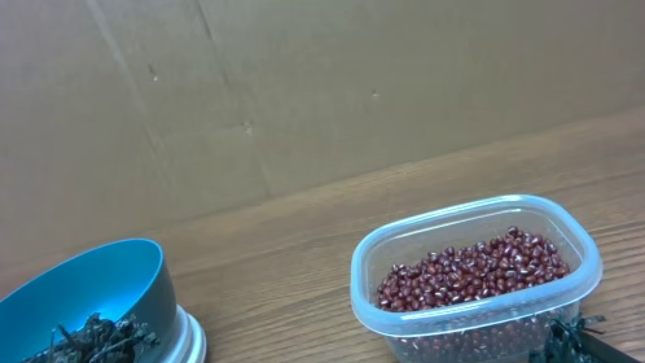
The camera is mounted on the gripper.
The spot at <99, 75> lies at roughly 61 centimeters from the camera.
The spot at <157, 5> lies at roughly 57 centimeters from the camera.
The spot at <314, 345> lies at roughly 35 centimeters from the camera.
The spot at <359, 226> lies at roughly 50 centimeters from the camera.
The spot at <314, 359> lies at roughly 34 centimeters from the camera.
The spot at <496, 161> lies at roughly 54 centimeters from the camera.
